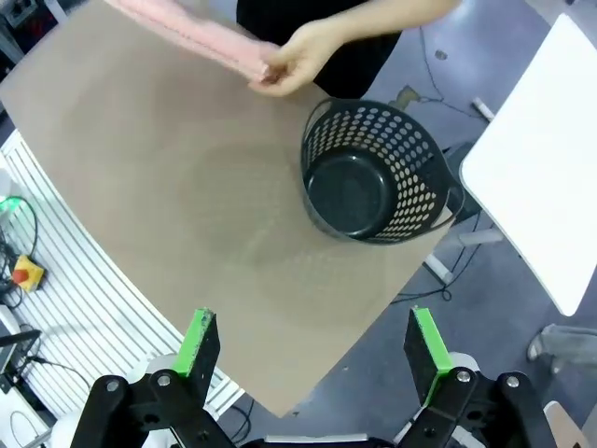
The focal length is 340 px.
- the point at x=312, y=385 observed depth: 65 centimeters
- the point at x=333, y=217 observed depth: 70 centimeters
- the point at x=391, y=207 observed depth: 69 centimeters
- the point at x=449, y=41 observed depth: 185 centimeters
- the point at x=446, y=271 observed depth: 168 centimeters
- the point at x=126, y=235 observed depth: 65 centimeters
